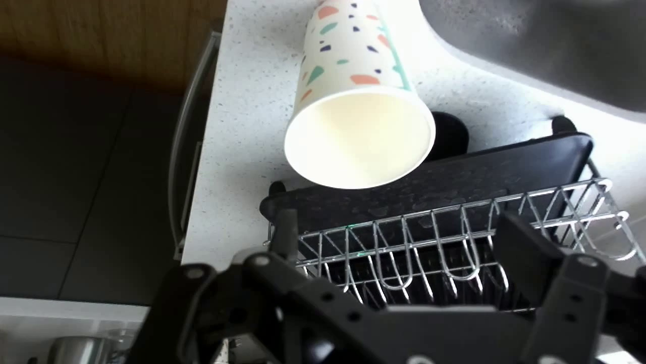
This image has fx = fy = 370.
Seen from the camera, which is farther off, the spot at pixel (65, 30) or the spot at pixel (612, 304)? -> The spot at pixel (65, 30)
How much more depth does the spot at pixel (18, 45) have than the spot at pixel (538, 64)? -> Approximately 834 mm
How far back from the lens is the spot at pixel (36, 345)? -> Approximately 992 mm
At what distance from the camera does the spot at pixel (92, 79) appear? -> Approximately 1260 mm
Give the depth of the spot at pixel (471, 210) relative to the camera. -> Approximately 336 mm
how far is it the spot at pixel (36, 345) to the spot at pixel (538, 64) -> Approximately 1290 mm
